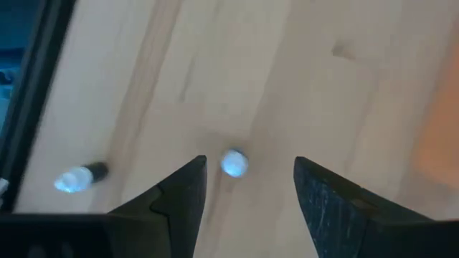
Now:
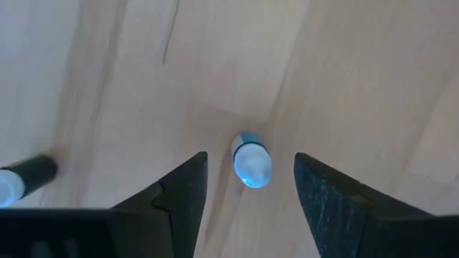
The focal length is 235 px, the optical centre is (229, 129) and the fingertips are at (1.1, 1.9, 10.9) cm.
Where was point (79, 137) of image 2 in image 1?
[125, 150]
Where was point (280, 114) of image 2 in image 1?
[255, 133]
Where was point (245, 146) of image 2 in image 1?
[232, 154]
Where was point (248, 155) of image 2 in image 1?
[234, 160]
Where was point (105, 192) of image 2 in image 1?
[138, 187]
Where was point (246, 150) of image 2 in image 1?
[232, 157]
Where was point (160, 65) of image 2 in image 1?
[180, 103]
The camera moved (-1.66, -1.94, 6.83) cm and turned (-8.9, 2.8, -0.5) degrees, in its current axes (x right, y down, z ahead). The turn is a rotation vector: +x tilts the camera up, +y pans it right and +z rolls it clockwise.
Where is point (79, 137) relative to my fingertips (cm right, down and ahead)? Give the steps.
Match in image 1: (125, 150)
Lens distortion: small
With the camera's turn undone = (125, 150) rotated by (8.9, -2.8, 0.5) degrees = (111, 112)
Disparity in x = 111 − 79 = 32 px
Pixels from centre = 111 − 229 = -118 px
Depth = (focal length × move right − pixels from centre × move ahead) / disparity = (235 × (-1.66) − (-118) × 6.83) / 32 = (-390.1 − (-805.94)) / 32 = 415.84 / 32 = 13.0 cm
Right of the camera = (x − centre x) × depth / focal length = (79 − 229) × 13.0 / 235 = -8.3 cm
Down from the camera = (y − centre y) × depth / focal length = (137 − 129) × 13.0 / 235 = 0.4 cm
Offset = (right, down, depth) − fingertips = (-8.3, 0.4, 13.0) − (1.1, 1.9, 10.9) = (-9.4, -1.5, 2.1) cm
Would closing now pinch that exact spot? no
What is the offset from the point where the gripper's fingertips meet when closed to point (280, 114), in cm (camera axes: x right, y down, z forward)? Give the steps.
Match in image 1: (255, 133)
Lens distortion: small
With the camera's turn undone = (255, 133) rotated by (8.9, -2.8, 0.5) degrees = (244, 97)
Disparity in x = 244 − 280 = -36 px
Pixels from centre = 244 − 229 = 15 px
Depth = (focal length × move right − pixels from centre × move ahead) / disparity = (235 × (-1.66) − 15 × 6.83) / (-36) = (-390.1 − 102.45) / (-36) = -492.55 / (-36) = 13.7 cm
Right of the camera = (x − centre x) × depth / focal length = (280 − 229) × 13.7 / 235 = 3.0 cm
Down from the camera = (y − centre y) × depth / focal length = (114 − 129) × 13.7 / 235 = -0.9 cm
Offset = (right, down, depth) − fingertips = (3.0, -0.9, 13.7) − (1.1, 1.9, 10.9) = (1.9, -2.8, 2.8) cm
Would closing now pinch that exact spot? no
